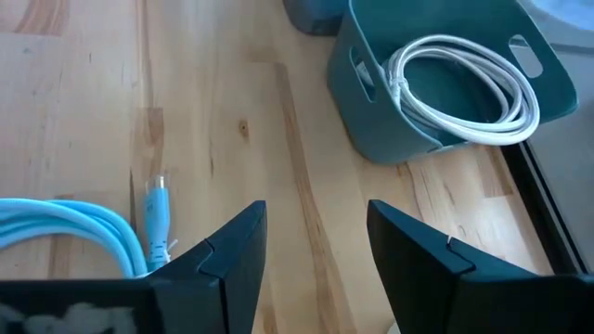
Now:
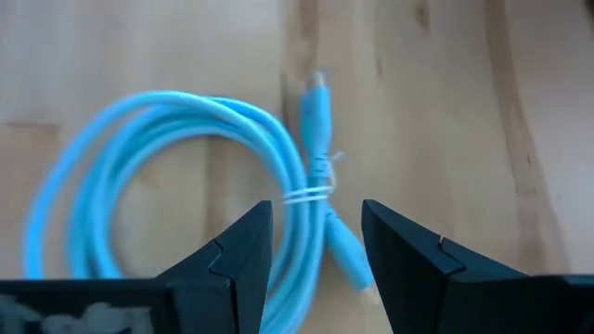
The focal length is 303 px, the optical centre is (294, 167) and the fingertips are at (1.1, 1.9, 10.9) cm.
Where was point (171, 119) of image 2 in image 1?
[13, 221]
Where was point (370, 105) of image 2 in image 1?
[204, 198]
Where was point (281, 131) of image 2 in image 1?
[125, 225]
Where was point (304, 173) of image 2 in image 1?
[145, 260]
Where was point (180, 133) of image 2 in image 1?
[23, 233]
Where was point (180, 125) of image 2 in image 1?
[22, 226]
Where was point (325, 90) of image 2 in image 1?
[164, 190]
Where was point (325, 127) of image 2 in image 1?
[164, 220]
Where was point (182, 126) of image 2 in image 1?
[25, 227]
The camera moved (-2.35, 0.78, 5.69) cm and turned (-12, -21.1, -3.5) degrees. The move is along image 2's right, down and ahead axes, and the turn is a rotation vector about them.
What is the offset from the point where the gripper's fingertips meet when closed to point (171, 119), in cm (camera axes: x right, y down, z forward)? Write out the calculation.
Same point in image 1: (13, 221)
Lens distortion: small, but the shift is too small to rely on once the turn is undone
Depth by eye: about 16.2 cm
Right of the camera = (x - centre x) * depth / focal length = (171 - 294) * 16.2 / 303 = -6.6 cm
Down from the camera = (y - centre y) * depth / focal length = (119 - 167) * 16.2 / 303 = -2.6 cm
Offset = (right, down, depth) - fingertips = (-6.6, -2.6, 16.2) - (1.1, 1.9, 10.9) = (-7.7, -4.5, 5.3) cm
Between the fingers? no
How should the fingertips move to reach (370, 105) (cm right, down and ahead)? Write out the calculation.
Same point in image 1: (204, 198)
Lens distortion: small
Without the rotation = (204, 198) rotated by (12, 21.1, 3.5) degrees = (319, 132)
Disparity in x = 319 - 370 = -51 px
Pixels from centre = 319 - 294 = 25 px
Depth = (focal length * move right - pixels from centre * move ahead) / disparity = (303 * (-2.35) - 25 * 5.69) / (-51) = (-712.05 - 142.25) / (-51) = -854.3 / (-51) = 16.8 cm
Right of the camera = (x - centre x) * depth / focal length = (370 - 294) * 16.8 / 303 = 4.2 cm
Down from the camera = (y - centre y) * depth / focal length = (105 - 167) * 16.8 / 303 = -3.4 cm
Offset = (right, down, depth) - fingertips = (4.2, -3.4, 16.8) - (1.1, 1.9, 10.9) = (3.1, -5.3, 5.9) cm
Between the fingers? no
